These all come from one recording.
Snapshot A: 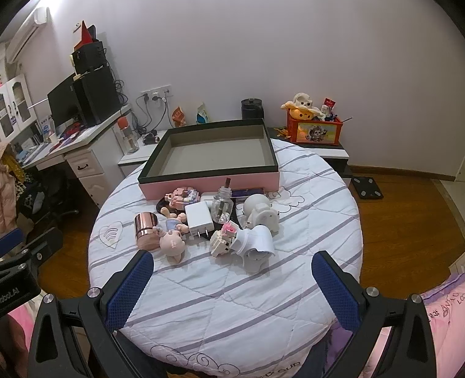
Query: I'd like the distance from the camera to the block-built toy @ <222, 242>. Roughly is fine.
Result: The camera is separated from the block-built toy @ <222, 242> by 26 cm.
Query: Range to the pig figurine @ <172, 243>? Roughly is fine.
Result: The distance between the lens and the pig figurine @ <172, 243> is 26 cm.
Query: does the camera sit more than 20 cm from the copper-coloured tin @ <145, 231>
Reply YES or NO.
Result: YES.
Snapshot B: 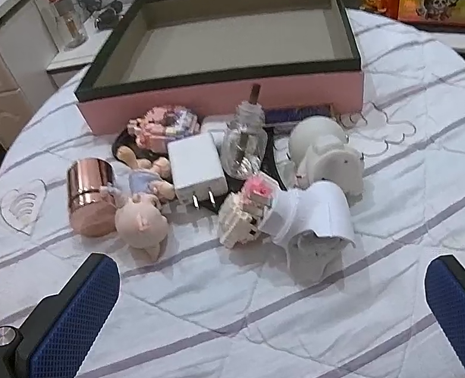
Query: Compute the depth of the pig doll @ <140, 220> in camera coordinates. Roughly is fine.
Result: Measured from the camera, the pig doll @ <140, 220> is 26 cm away.
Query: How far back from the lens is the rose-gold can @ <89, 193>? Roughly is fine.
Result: Relative to the camera, the rose-gold can @ <89, 193> sits at a depth of 28 cm.
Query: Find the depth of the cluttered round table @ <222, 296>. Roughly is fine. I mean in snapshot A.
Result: From the lens, the cluttered round table @ <222, 296> is about 23 cm away.
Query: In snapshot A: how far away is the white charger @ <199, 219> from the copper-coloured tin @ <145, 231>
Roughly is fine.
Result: The straight-line distance between the copper-coloured tin @ <145, 231> and the white charger @ <199, 219> is 9 cm.
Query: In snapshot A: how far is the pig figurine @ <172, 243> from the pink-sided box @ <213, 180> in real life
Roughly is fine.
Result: From the pink-sided box @ <213, 180> to the pig figurine @ <172, 243> it is 14 cm.
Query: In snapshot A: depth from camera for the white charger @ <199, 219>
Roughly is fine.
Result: The depth of the white charger @ <199, 219> is 30 cm.
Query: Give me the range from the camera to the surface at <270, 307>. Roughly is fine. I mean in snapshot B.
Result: The surface at <270, 307> sits 23 cm from the camera.
